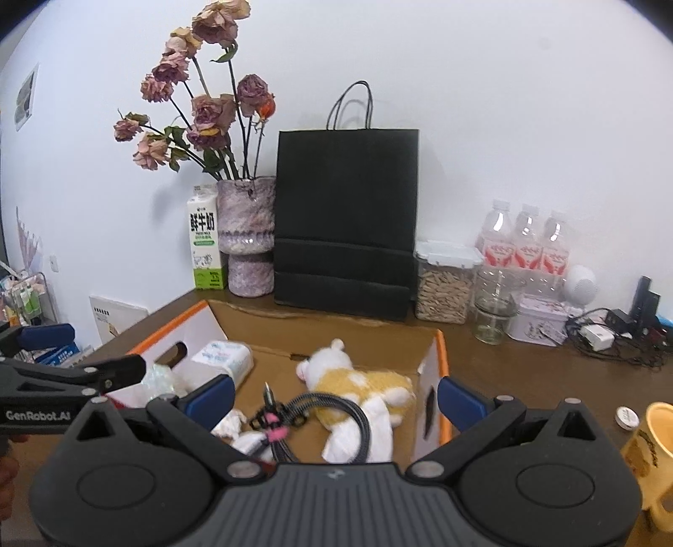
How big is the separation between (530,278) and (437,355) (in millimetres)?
324

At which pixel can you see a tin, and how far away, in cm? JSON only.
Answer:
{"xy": [536, 322], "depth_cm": 45.8}

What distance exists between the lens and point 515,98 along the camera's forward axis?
42.8 centimetres

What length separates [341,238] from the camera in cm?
53.0

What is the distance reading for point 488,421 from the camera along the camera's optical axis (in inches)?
2.89

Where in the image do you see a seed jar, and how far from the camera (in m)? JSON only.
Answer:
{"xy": [444, 282], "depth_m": 0.510}

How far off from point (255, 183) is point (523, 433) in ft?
1.866

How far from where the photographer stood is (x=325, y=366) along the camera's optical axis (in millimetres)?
327

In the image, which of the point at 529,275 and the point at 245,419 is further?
the point at 529,275

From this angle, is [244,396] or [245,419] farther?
[244,396]

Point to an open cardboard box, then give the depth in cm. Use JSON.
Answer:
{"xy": [320, 333], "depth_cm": 40.8}

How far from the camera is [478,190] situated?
1.735ft

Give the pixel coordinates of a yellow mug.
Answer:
(650, 455)

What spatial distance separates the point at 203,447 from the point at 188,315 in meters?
0.374

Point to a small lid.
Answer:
[627,417]

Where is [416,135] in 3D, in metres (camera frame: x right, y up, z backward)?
(0.121, 0.258, -0.420)

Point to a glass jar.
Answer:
(494, 307)

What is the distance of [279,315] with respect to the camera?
16.28 inches

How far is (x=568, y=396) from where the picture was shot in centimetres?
33.3

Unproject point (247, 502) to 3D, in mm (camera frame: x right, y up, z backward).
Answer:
(-16, -35, -46)

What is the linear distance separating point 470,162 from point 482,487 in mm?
598

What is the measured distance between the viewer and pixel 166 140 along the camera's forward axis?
0.468 m

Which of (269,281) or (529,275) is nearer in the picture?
(529,275)
